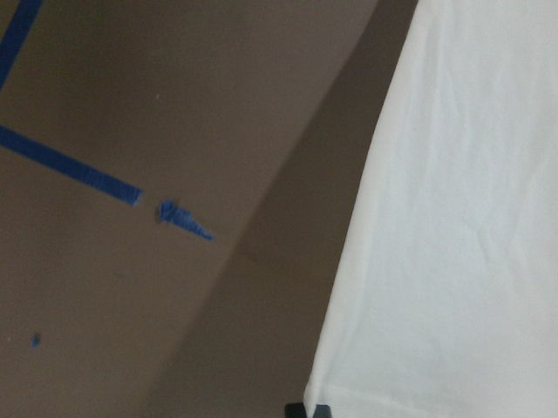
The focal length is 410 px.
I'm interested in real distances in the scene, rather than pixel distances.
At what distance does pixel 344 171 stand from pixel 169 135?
0.102 meters

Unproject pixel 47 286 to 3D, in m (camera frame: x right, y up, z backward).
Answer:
(-0.129, -0.042, -0.225)

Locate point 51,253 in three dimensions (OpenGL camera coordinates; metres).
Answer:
(-0.126, -0.023, -0.224)

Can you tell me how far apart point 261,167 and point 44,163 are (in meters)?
0.118

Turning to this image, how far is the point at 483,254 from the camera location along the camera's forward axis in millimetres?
255

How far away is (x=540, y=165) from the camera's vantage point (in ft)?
0.838

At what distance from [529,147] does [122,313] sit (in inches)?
10.47

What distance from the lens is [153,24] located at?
221 mm

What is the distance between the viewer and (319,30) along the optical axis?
0.229 m

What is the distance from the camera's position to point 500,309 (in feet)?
0.852

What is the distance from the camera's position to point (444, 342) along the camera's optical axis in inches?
10.32

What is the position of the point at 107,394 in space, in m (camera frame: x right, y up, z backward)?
(-0.100, -0.106, -0.235)

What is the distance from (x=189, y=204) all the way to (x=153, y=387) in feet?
0.361

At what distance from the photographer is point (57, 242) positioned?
22.4 centimetres

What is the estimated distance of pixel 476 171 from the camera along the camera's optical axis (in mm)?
250

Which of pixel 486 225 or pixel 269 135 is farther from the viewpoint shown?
pixel 486 225

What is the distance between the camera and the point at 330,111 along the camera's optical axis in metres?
0.234

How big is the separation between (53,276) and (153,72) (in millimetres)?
126

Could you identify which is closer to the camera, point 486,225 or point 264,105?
point 264,105

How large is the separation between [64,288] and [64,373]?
4.9cm
